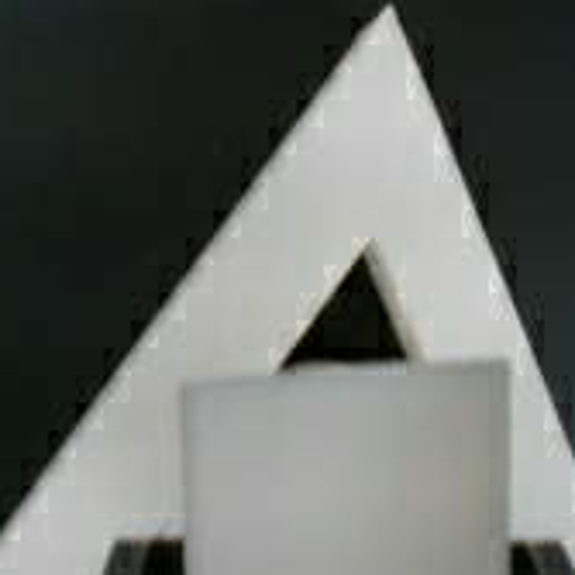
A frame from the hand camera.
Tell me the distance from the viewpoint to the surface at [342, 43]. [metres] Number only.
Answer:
0.145
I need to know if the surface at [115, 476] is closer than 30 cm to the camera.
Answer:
yes
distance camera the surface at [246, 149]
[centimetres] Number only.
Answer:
14.5
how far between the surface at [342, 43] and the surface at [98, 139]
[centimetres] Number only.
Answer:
6.5
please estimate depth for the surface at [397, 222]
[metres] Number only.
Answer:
0.122
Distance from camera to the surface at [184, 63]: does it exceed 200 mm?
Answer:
no
